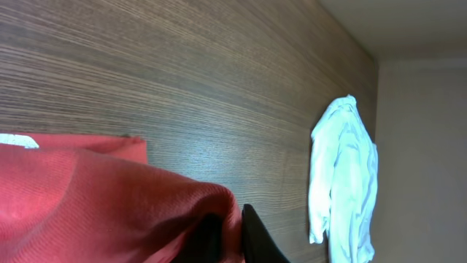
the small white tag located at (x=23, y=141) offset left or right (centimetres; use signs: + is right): -14.6
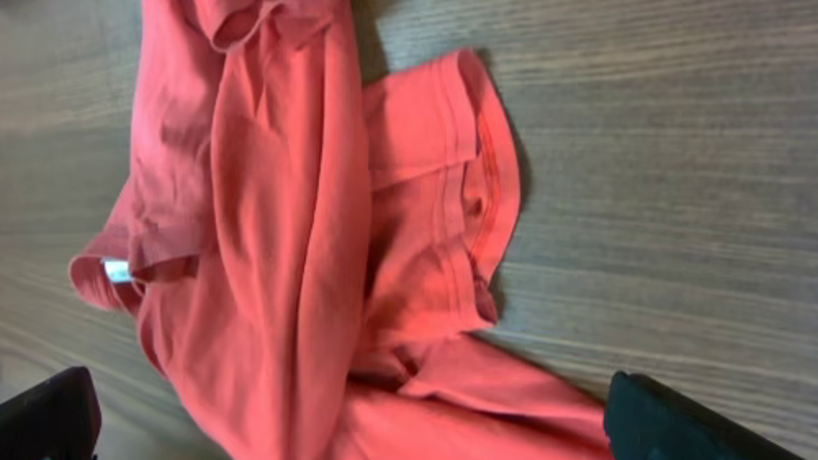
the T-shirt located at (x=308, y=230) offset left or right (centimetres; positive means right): -2.8
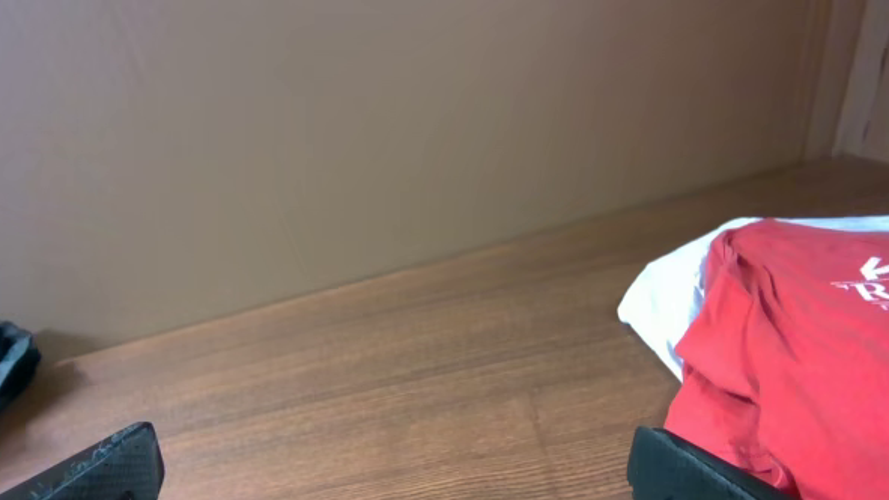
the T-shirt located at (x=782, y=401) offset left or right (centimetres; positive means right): 21.2
